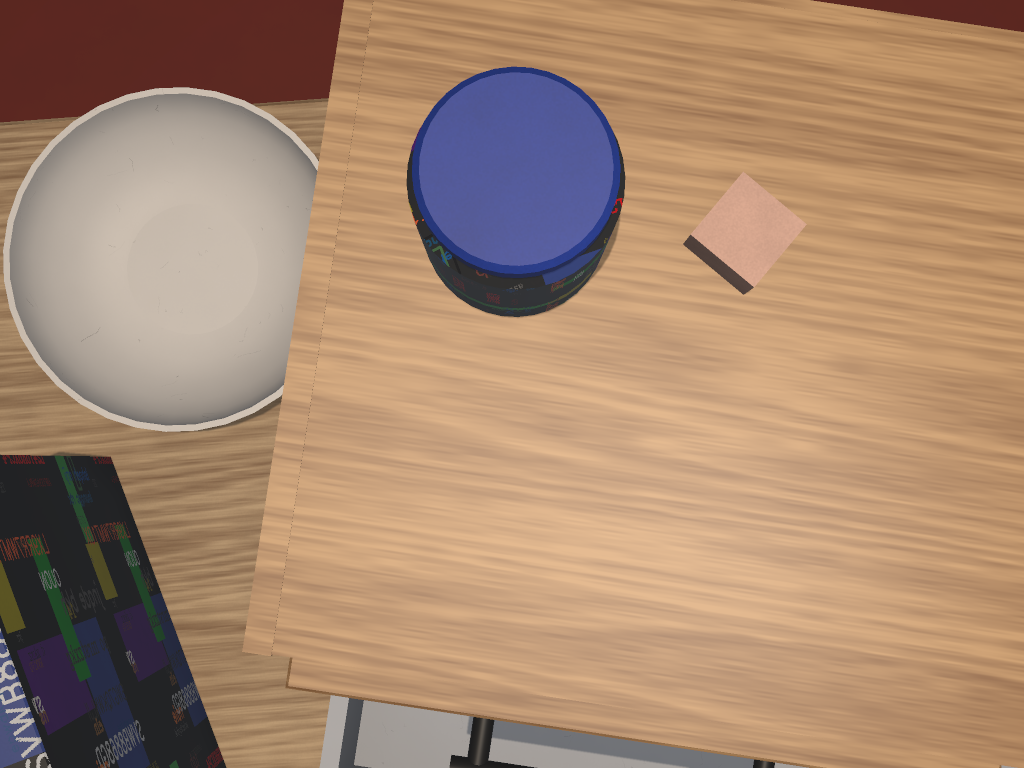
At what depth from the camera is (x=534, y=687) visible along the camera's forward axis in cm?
60.5

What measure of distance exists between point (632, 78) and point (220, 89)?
4.057 feet

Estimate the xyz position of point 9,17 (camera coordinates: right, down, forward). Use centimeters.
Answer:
(-49.2, -35.9, 179.5)

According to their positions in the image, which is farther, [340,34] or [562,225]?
[340,34]

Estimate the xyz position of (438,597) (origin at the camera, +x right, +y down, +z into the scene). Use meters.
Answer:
(-0.024, 0.071, 0.606)

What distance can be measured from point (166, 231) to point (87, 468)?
0.440 feet

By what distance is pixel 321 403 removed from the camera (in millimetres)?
609

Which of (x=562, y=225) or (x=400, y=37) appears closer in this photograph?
(x=562, y=225)

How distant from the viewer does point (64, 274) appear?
90.8 centimetres

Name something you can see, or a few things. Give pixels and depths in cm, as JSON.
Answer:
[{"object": "bowl", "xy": [163, 257], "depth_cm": 92.0}]

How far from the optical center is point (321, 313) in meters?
0.610

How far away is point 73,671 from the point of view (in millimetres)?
706

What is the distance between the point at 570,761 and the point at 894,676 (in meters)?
0.323

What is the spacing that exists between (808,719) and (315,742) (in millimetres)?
372

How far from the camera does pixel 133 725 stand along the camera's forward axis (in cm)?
76.5

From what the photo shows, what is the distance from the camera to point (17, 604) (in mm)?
667

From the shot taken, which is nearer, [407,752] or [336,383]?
[336,383]

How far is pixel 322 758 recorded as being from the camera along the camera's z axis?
79.1 cm
